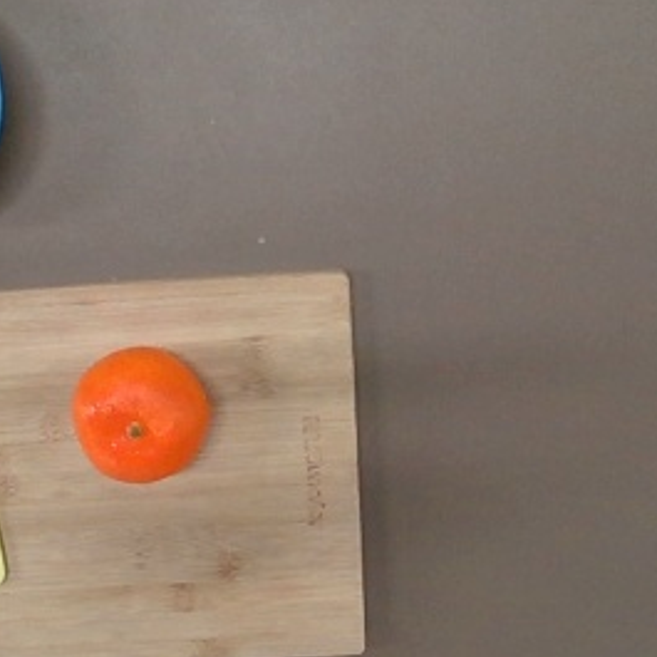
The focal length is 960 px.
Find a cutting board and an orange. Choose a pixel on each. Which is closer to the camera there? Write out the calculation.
Cutting board: pixel (224, 559), depth ≈ 58.5 cm
Orange: pixel (142, 405), depth ≈ 51.2 cm
Compare the depths: 51.2 < 58.5
Closer: orange
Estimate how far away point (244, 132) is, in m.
0.55
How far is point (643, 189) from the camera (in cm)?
55.1
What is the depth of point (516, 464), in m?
0.58
